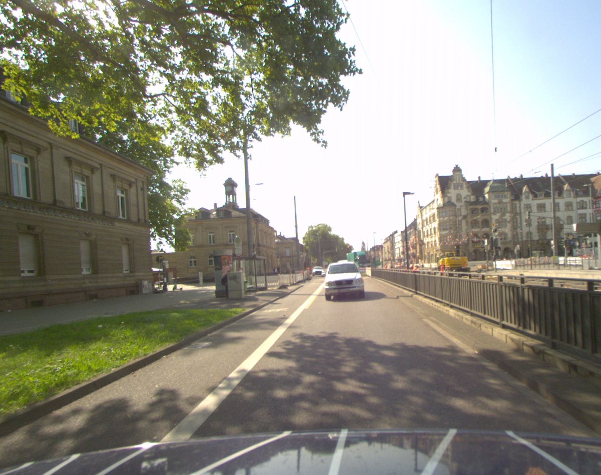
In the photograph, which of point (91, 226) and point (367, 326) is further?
point (91, 226)

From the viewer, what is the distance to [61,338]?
897 cm

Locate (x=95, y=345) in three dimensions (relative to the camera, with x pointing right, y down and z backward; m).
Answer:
(-4.58, 2.52, -7.88)

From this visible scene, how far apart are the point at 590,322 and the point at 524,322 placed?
1319mm

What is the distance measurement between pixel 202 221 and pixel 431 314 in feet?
168

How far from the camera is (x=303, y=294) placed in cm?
2090

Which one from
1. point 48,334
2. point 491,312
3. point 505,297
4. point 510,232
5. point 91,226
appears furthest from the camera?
point 510,232

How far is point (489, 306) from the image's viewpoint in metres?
5.54

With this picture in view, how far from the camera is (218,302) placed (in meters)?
17.3

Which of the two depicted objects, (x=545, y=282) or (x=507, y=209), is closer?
(x=545, y=282)

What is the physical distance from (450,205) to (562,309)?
81.1 metres

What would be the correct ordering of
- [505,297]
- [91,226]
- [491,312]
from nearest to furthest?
[505,297]
[491,312]
[91,226]

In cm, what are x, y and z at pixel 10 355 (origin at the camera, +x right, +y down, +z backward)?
(-575, 243, -718)

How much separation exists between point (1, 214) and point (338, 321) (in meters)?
16.6

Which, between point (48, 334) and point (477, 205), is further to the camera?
point (477, 205)

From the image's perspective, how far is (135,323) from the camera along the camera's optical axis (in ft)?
35.0

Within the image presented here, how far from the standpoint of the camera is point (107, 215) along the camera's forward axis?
23.1 m

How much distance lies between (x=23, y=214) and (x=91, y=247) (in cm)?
445

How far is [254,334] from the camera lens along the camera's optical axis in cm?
851

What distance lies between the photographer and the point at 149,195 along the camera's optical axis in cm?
2805

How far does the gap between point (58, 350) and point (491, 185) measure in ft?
285

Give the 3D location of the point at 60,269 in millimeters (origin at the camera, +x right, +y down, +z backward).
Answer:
(-12627, 1894, -19229)

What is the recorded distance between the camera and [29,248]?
1812 cm
